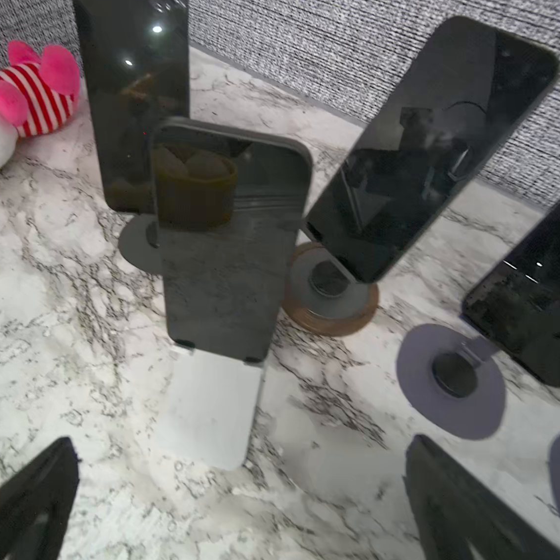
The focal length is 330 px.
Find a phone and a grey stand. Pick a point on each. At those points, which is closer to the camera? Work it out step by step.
Phone: at (478, 78), depth ≈ 18.1 cm
Grey stand: at (452, 383), depth ≈ 25.6 cm
Depths: 18.1 < 25.6
Answer: phone
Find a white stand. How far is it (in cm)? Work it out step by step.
Pixel: (206, 420)
Opposite edges: (167, 399), (253, 418)
Span in pixels = √((253 - 167)² + (418 - 399)²) = 88 px
True span ≈ 6.4 cm
Depth = focal length · true span / span in pixels = 330 · 6.4 / 88 = 24.0 cm
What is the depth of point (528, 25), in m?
0.332
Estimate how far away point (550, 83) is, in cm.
16.2
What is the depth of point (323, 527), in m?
0.210
